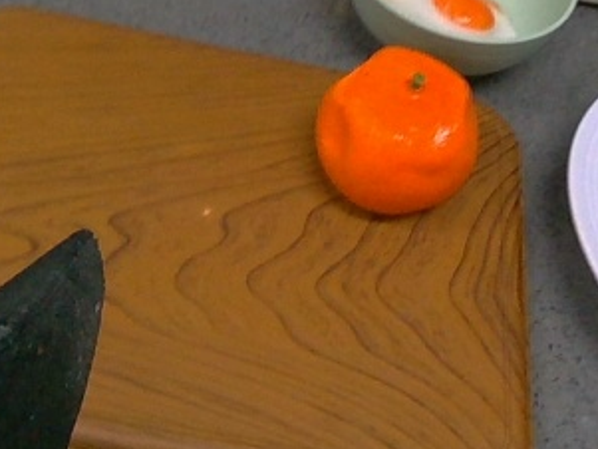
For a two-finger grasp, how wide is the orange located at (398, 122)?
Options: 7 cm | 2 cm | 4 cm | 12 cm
7 cm
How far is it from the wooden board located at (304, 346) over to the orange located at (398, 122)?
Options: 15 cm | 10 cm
10 cm
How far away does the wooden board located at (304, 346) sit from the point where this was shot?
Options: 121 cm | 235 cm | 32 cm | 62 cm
32 cm
